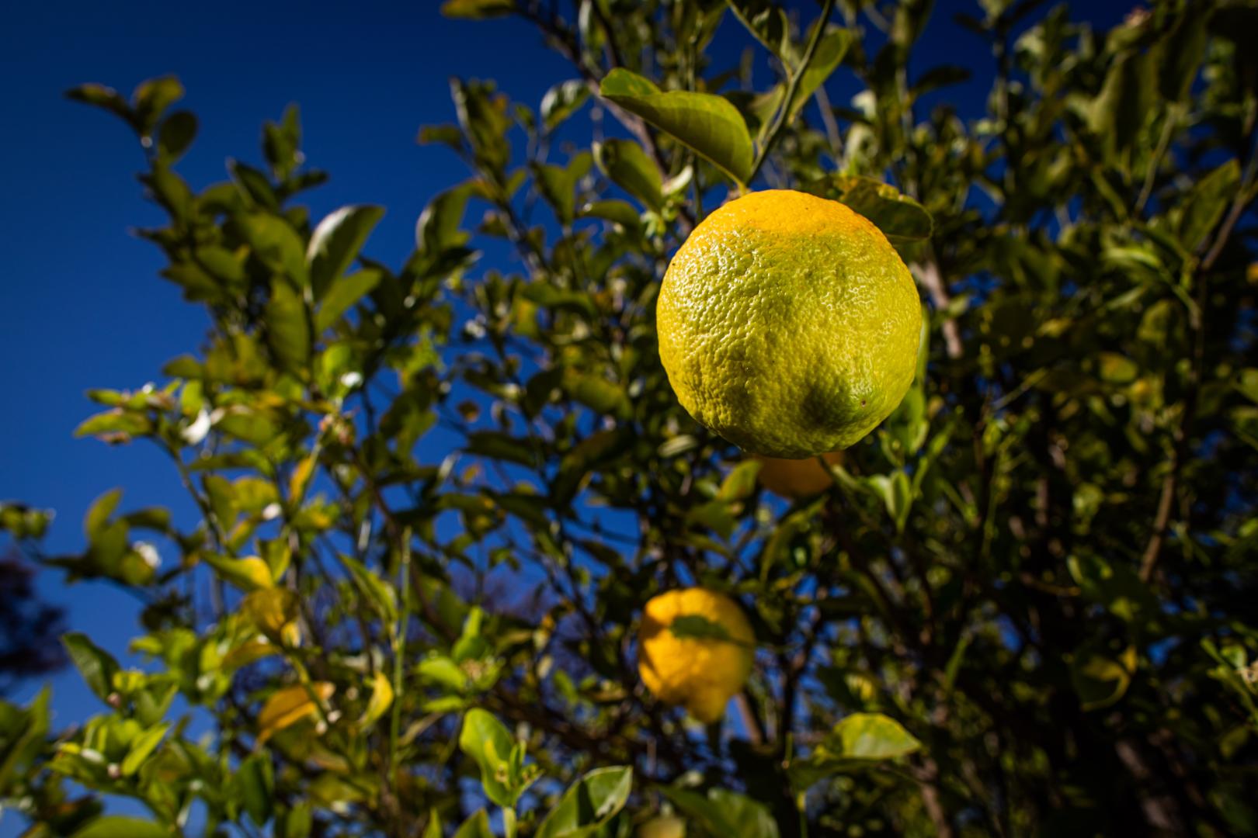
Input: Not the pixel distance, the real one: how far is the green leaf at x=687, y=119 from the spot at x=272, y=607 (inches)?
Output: 12.5
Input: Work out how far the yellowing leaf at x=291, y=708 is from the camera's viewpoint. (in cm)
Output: 47.7
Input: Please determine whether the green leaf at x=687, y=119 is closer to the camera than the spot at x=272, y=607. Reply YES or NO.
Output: YES
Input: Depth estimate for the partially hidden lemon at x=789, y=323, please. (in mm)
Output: 232
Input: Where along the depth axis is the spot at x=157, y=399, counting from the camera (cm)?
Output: 50.1
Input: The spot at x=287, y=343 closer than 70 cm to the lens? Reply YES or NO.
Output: YES
